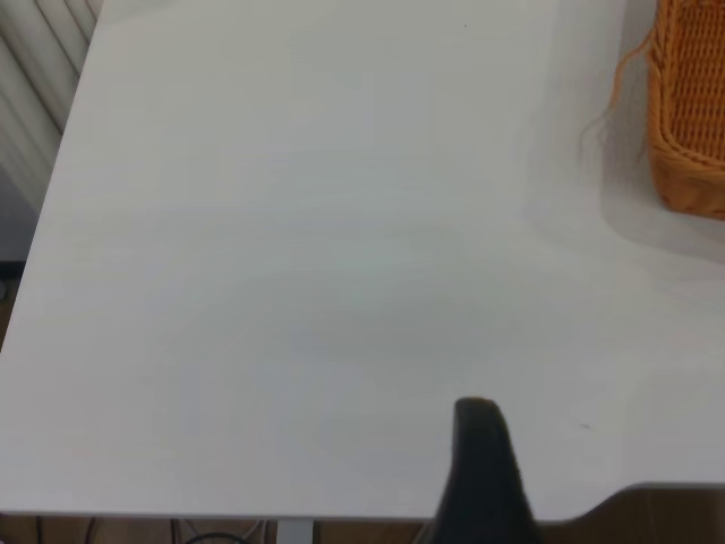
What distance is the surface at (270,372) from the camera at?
50.1 centimeters

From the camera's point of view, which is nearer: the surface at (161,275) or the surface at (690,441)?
the surface at (690,441)

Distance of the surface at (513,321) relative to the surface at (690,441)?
13.8 centimeters

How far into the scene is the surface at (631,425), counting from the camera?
46.7 centimeters

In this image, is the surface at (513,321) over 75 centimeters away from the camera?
no

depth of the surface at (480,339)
50.4 centimeters

